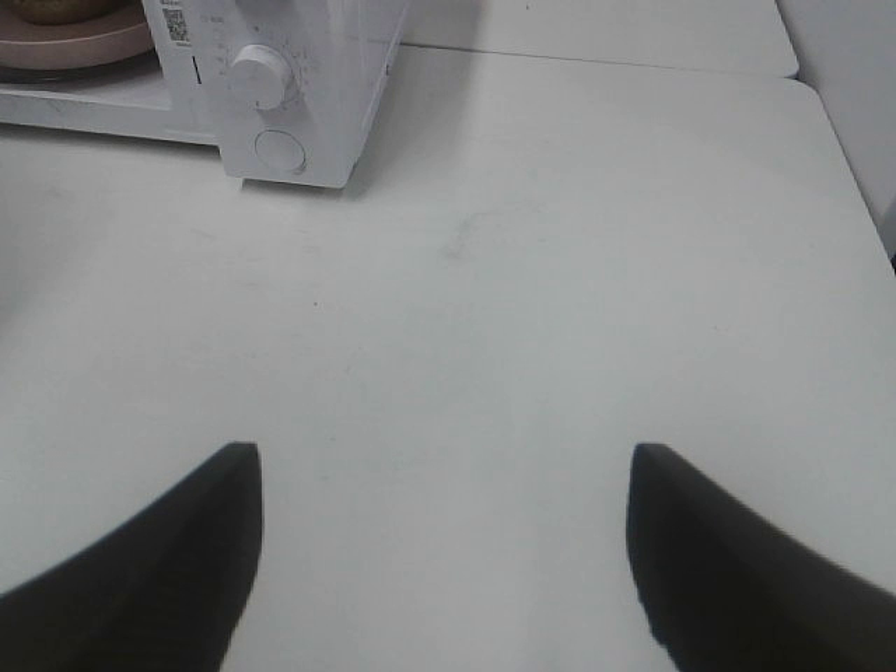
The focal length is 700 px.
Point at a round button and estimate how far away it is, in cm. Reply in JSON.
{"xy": [277, 150], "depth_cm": 50.3}
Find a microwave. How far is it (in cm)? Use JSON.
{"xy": [275, 83], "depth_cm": 44.3}
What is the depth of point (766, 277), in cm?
49.9
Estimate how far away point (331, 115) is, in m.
0.475
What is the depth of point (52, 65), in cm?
51.9
